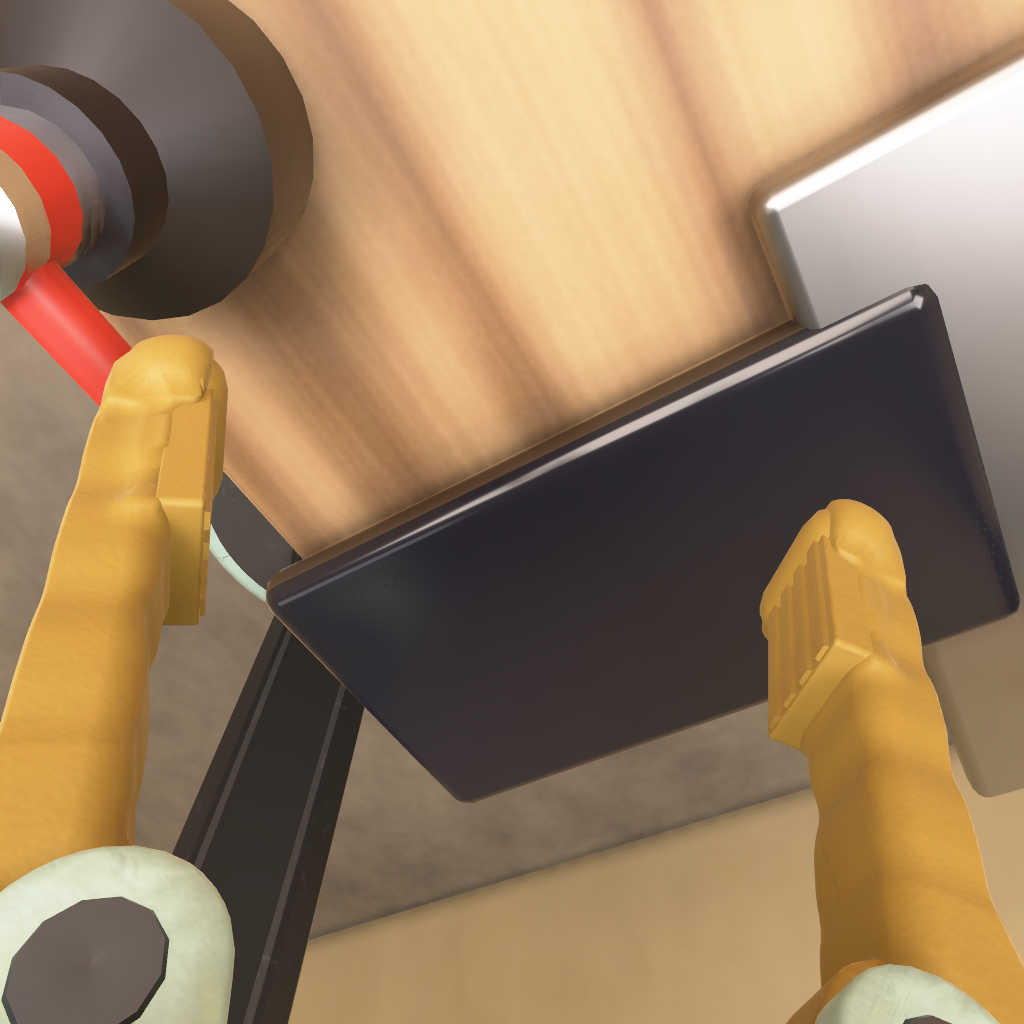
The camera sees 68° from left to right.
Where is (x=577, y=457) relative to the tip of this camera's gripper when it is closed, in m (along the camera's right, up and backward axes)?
(0.017, 0.011, -0.078)

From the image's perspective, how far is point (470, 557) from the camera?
9.16 inches

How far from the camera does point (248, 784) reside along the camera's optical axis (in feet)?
2.094

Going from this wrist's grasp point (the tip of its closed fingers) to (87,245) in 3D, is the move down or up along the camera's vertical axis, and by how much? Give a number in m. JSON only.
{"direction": "up", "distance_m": 0.043}

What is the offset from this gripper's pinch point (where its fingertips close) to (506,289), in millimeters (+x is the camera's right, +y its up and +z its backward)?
(-3, 56, -69)

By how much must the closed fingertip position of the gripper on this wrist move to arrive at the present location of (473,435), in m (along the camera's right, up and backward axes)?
(-0.013, 0.019, -0.094)

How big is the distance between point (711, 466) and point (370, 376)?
0.333 ft

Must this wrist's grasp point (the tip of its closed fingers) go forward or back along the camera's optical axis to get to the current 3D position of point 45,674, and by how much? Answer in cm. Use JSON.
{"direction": "back", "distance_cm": 6.7}

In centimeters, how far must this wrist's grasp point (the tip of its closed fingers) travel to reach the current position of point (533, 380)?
9.0

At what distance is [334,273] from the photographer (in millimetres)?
203

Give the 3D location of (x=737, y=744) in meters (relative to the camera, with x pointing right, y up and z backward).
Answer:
(0.422, -0.435, -1.411)

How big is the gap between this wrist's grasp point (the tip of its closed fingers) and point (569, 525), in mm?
91

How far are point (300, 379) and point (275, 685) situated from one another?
1.882 feet

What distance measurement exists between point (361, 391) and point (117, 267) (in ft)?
0.291

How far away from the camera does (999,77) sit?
16.3cm

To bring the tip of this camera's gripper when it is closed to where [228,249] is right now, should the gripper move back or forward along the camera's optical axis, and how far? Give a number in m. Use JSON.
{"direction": "forward", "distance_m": 0.025}

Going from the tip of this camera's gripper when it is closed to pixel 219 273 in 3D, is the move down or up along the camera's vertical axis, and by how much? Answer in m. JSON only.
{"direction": "up", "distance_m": 0.048}

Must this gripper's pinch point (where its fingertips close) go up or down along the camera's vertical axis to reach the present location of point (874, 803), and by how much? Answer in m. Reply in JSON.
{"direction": "down", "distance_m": 0.037}

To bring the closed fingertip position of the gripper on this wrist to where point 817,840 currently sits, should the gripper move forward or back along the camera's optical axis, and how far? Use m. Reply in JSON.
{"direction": "back", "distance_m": 0.039}

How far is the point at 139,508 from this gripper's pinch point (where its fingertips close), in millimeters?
65
